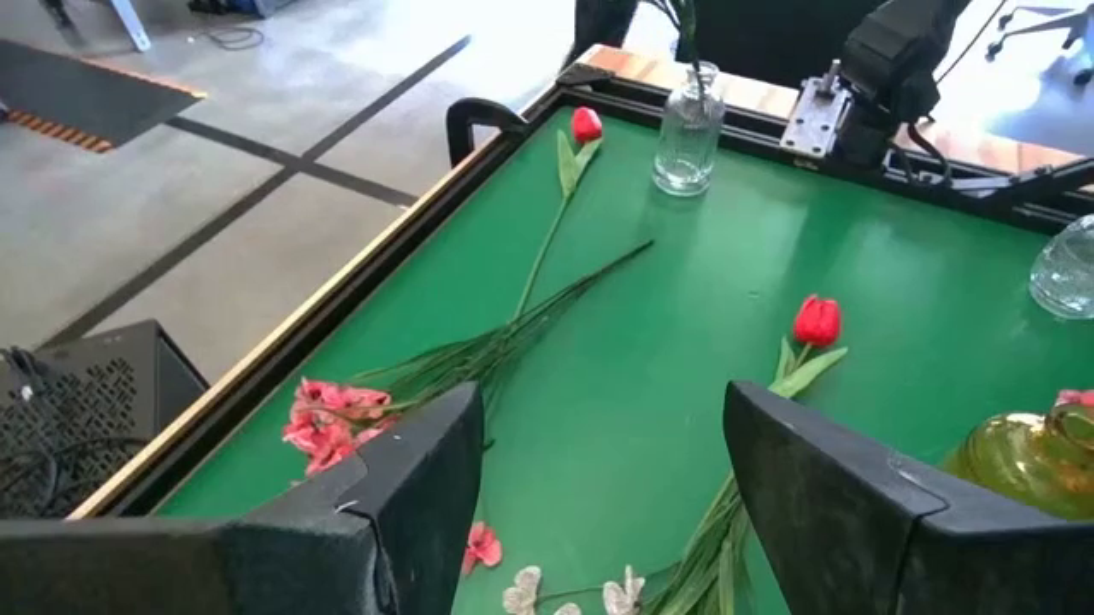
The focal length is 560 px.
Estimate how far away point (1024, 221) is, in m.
0.56
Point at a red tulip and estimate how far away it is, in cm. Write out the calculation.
Location: (817, 315)
Edges: (813, 346), (822, 299)
Span in pixels = sqrt((822 - 813)^2 + (346 - 299)^2) = 48 px
Real span ≈ 4.1 cm
Depth = focal length * real span / span in pixels = 560 * 4.1 / 48 = 47.8 cm
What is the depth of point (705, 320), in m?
0.49
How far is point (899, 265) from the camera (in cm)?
53.1
